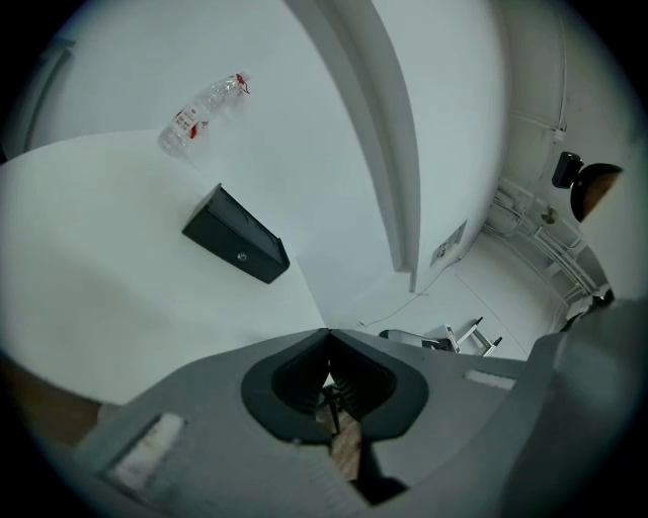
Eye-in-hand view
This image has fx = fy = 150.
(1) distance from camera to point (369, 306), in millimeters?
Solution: 1641 mm.
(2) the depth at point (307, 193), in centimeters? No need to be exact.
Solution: 59 cm.
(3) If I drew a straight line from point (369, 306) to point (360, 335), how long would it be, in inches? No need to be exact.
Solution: 67 in.
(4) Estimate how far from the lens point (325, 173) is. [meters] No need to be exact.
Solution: 0.56 m.
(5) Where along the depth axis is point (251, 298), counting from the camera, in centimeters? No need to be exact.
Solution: 29 cm.
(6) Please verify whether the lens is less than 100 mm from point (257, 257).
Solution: No.
